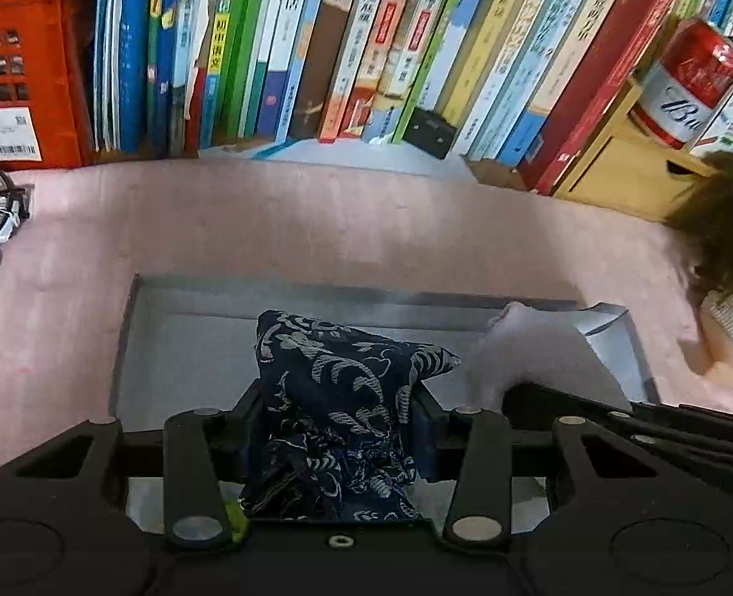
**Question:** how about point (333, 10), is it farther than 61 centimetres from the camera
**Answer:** no

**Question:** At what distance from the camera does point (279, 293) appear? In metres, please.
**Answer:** 0.225 metres

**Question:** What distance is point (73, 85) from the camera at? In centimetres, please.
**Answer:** 20.9 centimetres

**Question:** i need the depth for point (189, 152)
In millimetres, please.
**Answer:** 297 millimetres

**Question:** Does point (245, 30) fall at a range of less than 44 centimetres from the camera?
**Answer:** yes

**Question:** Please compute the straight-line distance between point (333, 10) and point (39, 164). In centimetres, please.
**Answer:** 20.8 centimetres

